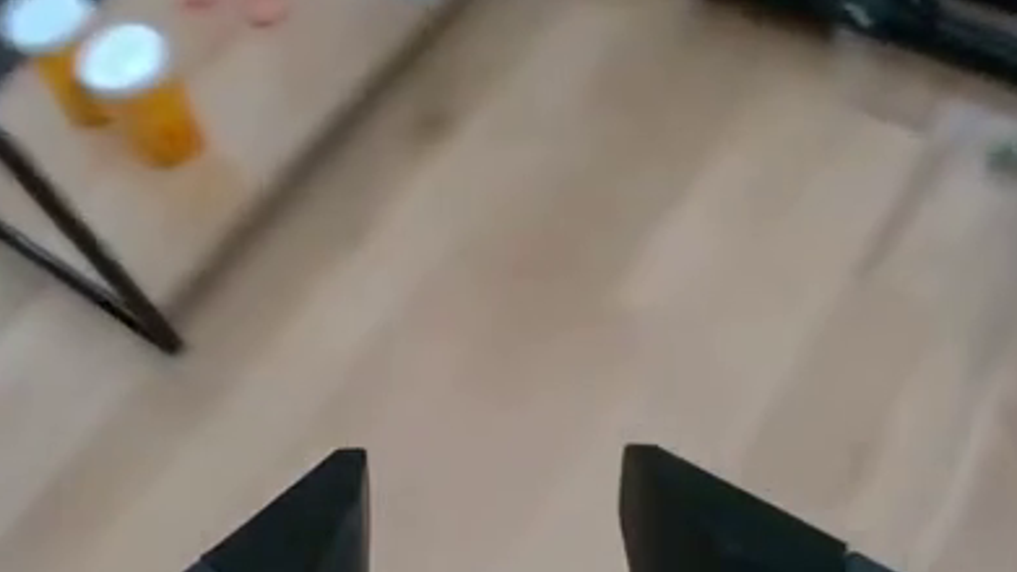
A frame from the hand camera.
Q: Which image direction, right or left, takes a centred tool away from the white cap seen at [45, 14]?
A: right
Q: If the photo were rotated 180 degrees, which side would the small orange medicine bottle seen at [126, 58] end up on, right or left?
A: right
